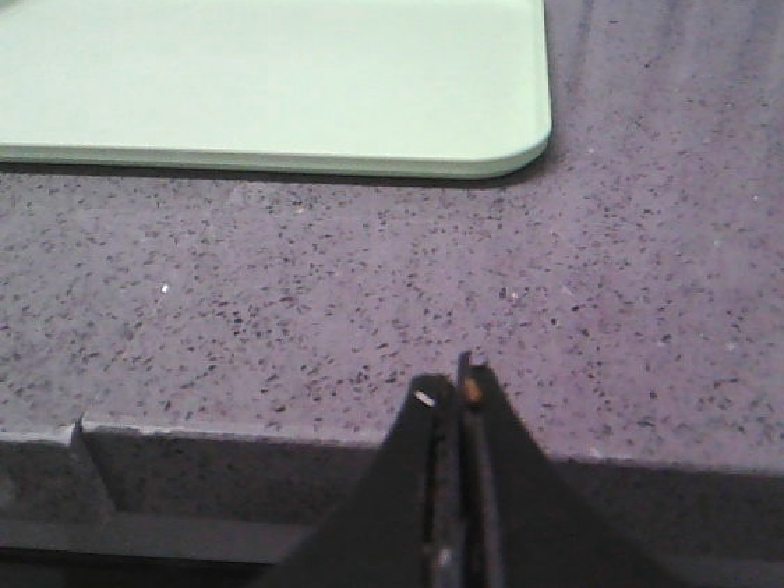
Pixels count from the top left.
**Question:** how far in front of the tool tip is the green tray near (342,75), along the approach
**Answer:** 27.7 centimeters.

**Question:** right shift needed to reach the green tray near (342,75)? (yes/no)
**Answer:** No.

